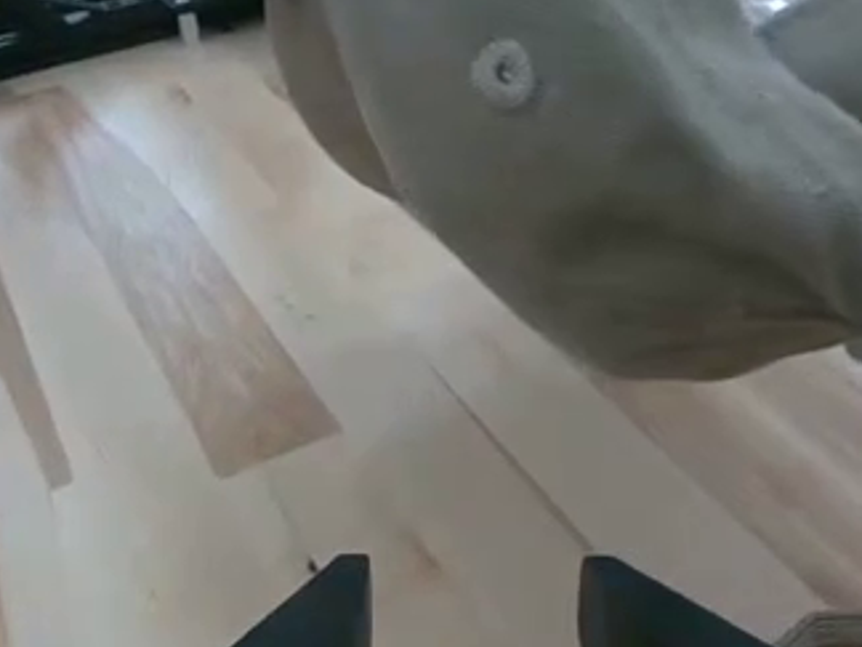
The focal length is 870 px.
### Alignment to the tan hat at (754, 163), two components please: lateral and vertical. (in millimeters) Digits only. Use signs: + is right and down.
(40, -49)

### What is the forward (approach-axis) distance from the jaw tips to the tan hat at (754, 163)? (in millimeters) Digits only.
30

